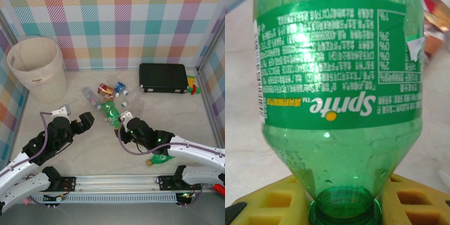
1. depth from camera for pixel 412,43
6.2 centimeters
2. Is pixel 420,107 farther from the camera than pixel 245,192? (Y/N)
N
3. I'm trying to figure out how much farther back pixel 436,47 is than pixel 434,186. Any idea?
4.9 centimeters
4. Pixel 440,26 is it farther from camera than the Sprite bottle at 339,93? (Y/N)
Y
5. In this picture, how far from the camera is pixel 366,165?
6.0 centimeters
6. How far is it from pixel 436,47 over to pixel 440,26?
4.7 centimeters
7. how far apart the Sprite bottle at 339,93 and pixel 420,107
3.5 centimeters
